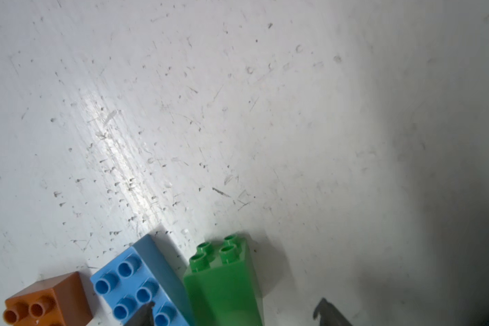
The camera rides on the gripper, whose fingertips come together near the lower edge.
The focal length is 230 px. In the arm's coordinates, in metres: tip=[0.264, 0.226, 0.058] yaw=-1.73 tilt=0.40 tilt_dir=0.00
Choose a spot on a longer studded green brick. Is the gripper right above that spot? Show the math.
Longer studded green brick: at (219, 277)
Spot straight below the gripper: (238, 288)
Offset right in the picture ≈ -0.009 m
Offset up in the picture ≈ 0.006 m
Picture right, in the arm's axes = (cos(yaw), sin(yaw)) = (cos(-1.73), sin(-1.73)) = (-0.159, -0.987)
Picture up, in the arm's axes = (-sin(yaw), cos(yaw)) = (0.987, -0.159)
Move = offset right · picture right + offset up · picture up = -0.009 · (-0.159, -0.987) + 0.006 · (0.987, -0.159) = (0.007, 0.008) m
New position = tip + move = (0.264, 0.226) + (0.007, 0.008) = (0.271, 0.234) m
Length of the move = √(0.007² + 0.008²) = 0.011 m
Lined up (within 0.02 m)? 0.011 < 0.02, so yes
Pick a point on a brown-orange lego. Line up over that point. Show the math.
Brown-orange lego: at (47, 312)
Spot straight below the gripper: (238, 288)
Offset right in the picture ≈ -0.107 m
Offset up in the picture ≈ -0.020 m
Picture right, in the arm's axes = (cos(yaw), sin(yaw)) = (cos(-1.73), sin(-1.73)) = (-0.159, -0.987)
Picture up, in the arm's axes = (-sin(yaw), cos(yaw)) = (0.987, -0.159)
Move = offset right · picture right + offset up · picture up = -0.107 · (-0.159, -0.987) + (-0.020) · (0.987, -0.159) = (-0.003, 0.109) m
New position = tip + move = (0.264, 0.226) + (-0.003, 0.109) = (0.261, 0.335) m
Length of the move = √((-0.003)² + 0.109²) = 0.109 m
Lined up already (within 0.02 m)? 0.109 ≥ 0.02, so no
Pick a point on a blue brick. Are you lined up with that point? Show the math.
Blue brick: at (136, 279)
Spot straight below the gripper: (238, 288)
Offset right in the picture ≈ -0.056 m
Offset up in the picture ≈ -0.002 m
Picture right, in the arm's axes = (cos(yaw), sin(yaw)) = (cos(-1.73), sin(-1.73)) = (-0.159, -0.987)
Picture up, in the arm's axes = (-sin(yaw), cos(yaw)) = (0.987, -0.159)
Move = offset right · picture right + offset up · picture up = -0.056 · (-0.159, -0.987) + (-0.002) · (0.987, -0.159) = (0.007, 0.056) m
New position = tip + move = (0.264, 0.226) + (0.007, 0.056) = (0.271, 0.282) m
Length of the move = √(0.007² + 0.056²) = 0.056 m
Lined up (within 0.02 m)? 0.056 ≥ 0.02, so no
